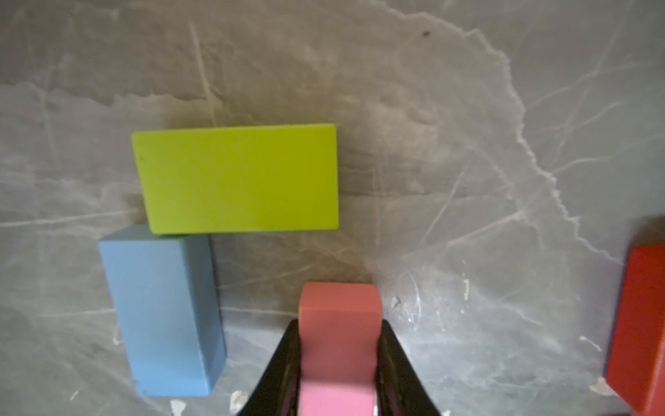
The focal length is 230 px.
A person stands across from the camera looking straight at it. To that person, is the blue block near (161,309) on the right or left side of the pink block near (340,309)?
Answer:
Right
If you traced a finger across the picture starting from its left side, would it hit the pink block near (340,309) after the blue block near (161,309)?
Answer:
Yes
